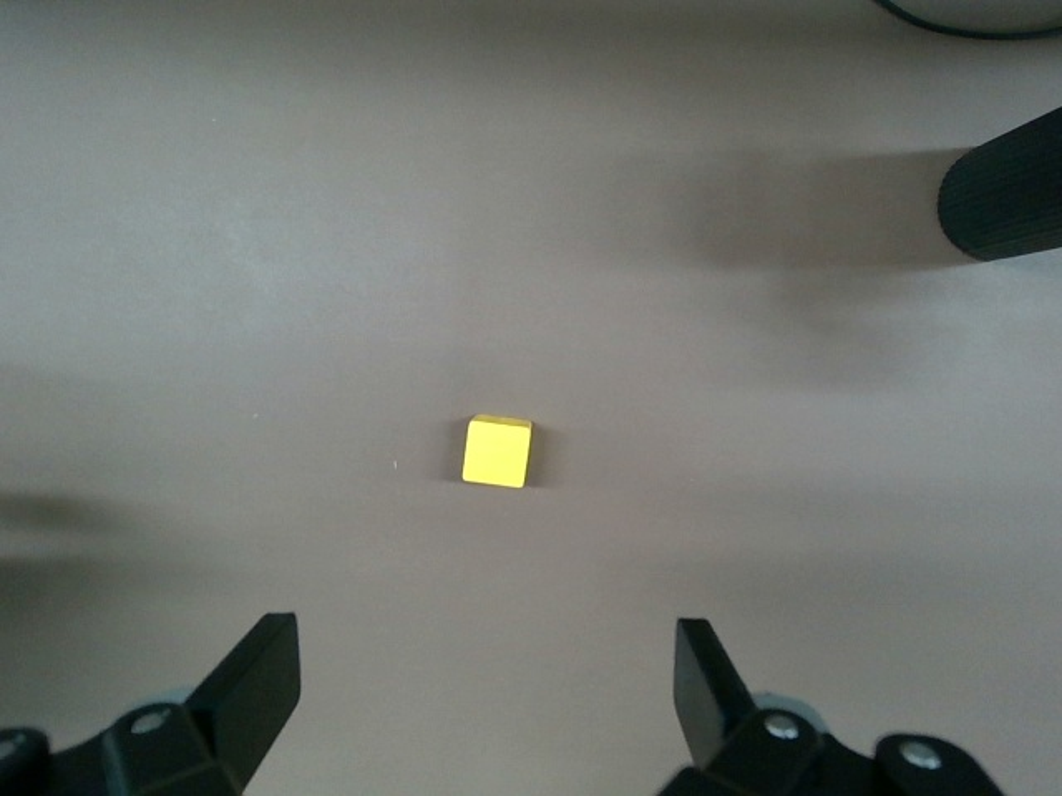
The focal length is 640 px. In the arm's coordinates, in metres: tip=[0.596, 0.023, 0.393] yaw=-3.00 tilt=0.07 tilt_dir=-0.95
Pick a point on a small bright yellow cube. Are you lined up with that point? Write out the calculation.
Small bright yellow cube: at (500, 440)
Going straight down, the gripper lands at: (533, 443)
Gap right in the picture: about -0.025 m
Gap up in the picture: about 0.009 m
Picture right, in the arm's axes = (cos(yaw), sin(yaw)) = (cos(-3.00), sin(-3.00)) = (-0.990, -0.141)
Picture up, in the arm's axes = (-sin(yaw), cos(yaw)) = (0.141, -0.990)
Move = gap right * picture right + gap up * picture up = -0.025 * (-0.990, -0.141) + 0.009 * (0.141, -0.990) = (0.026, -0.005) m
Target = tip + move = (0.596, 0.023) + (0.026, -0.005) = (0.622, 0.018) m
Length of the move = sqrt(0.026^2 + (-0.005)^2) = 0.026 m
Lined up (within 0.02 m)? 0.026 >= 0.02, so no
